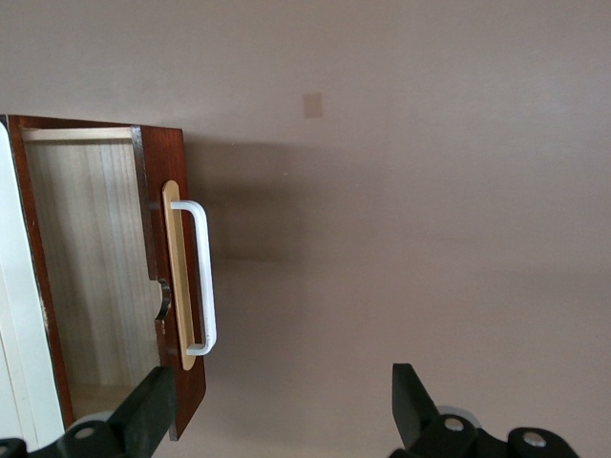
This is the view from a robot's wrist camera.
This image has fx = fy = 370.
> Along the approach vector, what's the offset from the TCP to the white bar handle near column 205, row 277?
Around 22.1 cm
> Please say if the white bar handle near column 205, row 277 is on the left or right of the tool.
Left
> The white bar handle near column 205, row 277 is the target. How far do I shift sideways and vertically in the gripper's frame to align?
Left 9.3 cm; down 2.9 cm
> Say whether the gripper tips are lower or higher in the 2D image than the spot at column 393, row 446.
Higher
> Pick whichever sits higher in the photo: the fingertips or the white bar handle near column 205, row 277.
The white bar handle near column 205, row 277
